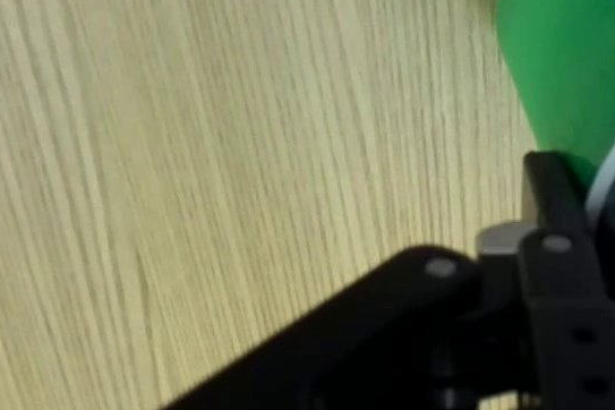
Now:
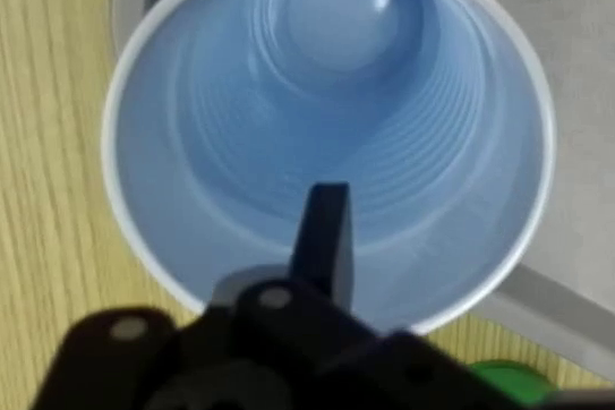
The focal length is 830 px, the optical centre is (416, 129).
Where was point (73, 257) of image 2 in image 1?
out of view
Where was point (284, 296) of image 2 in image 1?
on the gripper
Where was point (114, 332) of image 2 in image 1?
on the gripper
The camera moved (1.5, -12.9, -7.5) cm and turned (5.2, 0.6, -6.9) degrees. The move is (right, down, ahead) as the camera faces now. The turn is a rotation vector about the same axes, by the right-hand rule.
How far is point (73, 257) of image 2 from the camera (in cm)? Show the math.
Same point in image 1: out of view, so can't triangulate
Depth by eye ≈ 31.2 cm
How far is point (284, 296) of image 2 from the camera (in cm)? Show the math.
Same point in image 1: it moves with the camera, so can't triangulate
Depth by eye ≈ 11.5 cm
